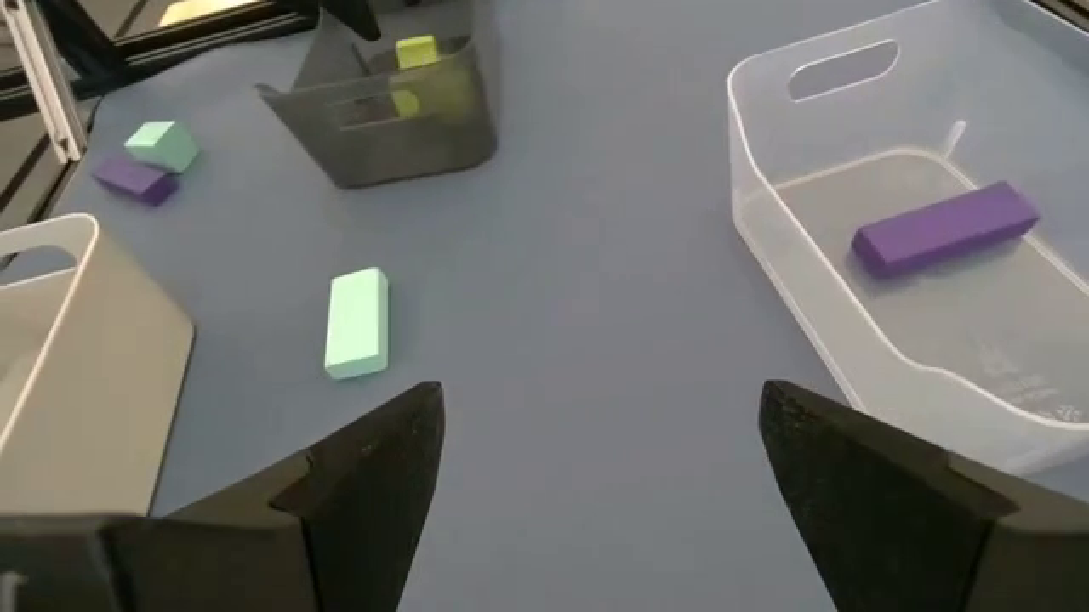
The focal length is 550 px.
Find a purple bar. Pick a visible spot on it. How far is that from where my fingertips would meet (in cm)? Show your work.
Where the fingertips would meet: pixel (600, 401), depth ≈ 10.9 cm
Purple bar: pixel (945, 228), depth ≈ 25.2 cm
Forward = object depth − fingertip depth = 25.2 − 10.9 = 14.3 cm
Right of the fingertips ≈ 17.4 cm
Down from the fingertips ≈ -5.5 cm
Straight-line distance = √(forward² + right² + down²) = √(14.3² + 17.4² + (-5.5)²) = 23.2 cm
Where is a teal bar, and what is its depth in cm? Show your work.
Location: (356, 320)
Opposite edges: (327, 323), (388, 323)
Span in the image = 388 − 327 = 61 px
Actual span ≈ 3.2 cm
Distance = focal length × actual span ÷ span in the image = 550 × 3.2 ÷ 61 = 28.9 cm
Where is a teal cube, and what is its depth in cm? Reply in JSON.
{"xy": [160, 143], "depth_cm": 41.6}
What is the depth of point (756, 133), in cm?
27.9
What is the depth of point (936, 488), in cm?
6.4
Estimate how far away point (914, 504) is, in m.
0.067
